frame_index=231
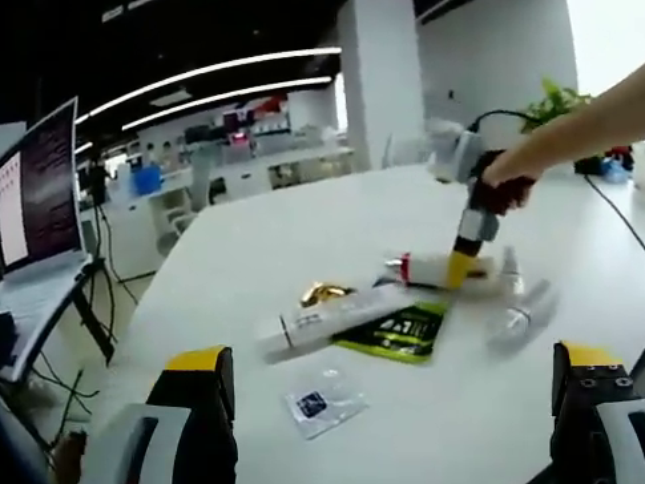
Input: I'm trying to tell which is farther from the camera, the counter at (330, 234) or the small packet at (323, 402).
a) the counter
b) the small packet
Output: a
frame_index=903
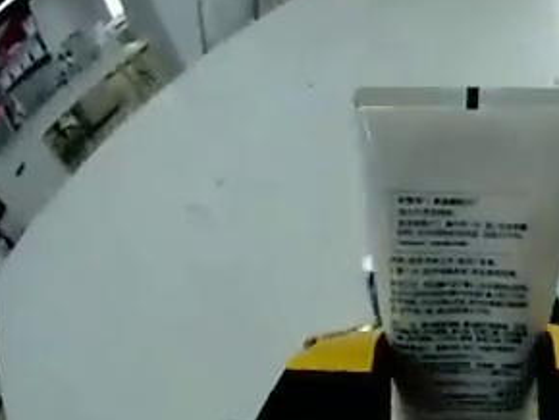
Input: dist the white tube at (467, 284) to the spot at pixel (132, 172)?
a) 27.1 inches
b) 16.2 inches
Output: a
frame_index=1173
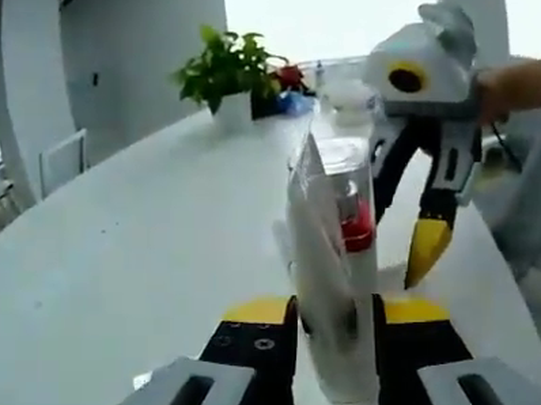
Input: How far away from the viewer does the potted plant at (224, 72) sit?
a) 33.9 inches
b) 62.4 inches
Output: a
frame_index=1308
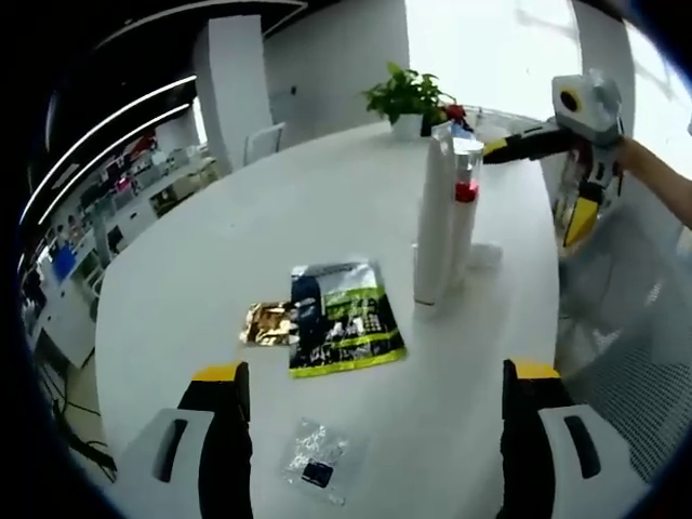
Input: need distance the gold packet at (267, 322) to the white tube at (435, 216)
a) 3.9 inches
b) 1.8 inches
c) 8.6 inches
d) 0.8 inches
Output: c
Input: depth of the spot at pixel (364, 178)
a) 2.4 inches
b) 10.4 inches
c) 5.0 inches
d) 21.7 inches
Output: d
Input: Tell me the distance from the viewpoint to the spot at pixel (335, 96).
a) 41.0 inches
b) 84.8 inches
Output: b
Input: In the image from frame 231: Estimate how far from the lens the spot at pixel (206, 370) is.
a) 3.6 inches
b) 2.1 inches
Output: a
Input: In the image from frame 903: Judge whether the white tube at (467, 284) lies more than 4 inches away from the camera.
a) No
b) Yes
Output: a
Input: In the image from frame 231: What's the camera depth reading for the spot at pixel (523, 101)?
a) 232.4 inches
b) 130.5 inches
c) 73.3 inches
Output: c
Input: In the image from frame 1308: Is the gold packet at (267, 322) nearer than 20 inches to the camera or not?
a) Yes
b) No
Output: a
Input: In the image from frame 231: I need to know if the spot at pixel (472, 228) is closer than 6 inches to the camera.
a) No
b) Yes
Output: a
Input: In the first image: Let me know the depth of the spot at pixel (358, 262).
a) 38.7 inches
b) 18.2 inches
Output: b
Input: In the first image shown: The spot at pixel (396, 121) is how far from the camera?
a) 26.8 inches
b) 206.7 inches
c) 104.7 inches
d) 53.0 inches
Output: c
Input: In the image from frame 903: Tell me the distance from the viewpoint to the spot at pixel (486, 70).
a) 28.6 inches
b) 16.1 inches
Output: b
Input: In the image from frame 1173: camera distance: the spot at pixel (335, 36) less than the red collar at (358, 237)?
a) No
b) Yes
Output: a
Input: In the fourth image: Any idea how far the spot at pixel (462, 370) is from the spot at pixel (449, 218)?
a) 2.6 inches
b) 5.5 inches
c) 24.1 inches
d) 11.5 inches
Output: b
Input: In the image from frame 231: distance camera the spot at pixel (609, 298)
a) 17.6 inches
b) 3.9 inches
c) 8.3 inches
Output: c
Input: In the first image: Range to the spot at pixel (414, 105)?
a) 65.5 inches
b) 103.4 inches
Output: b
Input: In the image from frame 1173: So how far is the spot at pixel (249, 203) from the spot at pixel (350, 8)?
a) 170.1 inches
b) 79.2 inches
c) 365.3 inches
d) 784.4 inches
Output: b
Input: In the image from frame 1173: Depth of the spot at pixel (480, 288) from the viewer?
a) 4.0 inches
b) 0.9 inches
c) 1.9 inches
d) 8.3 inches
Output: d
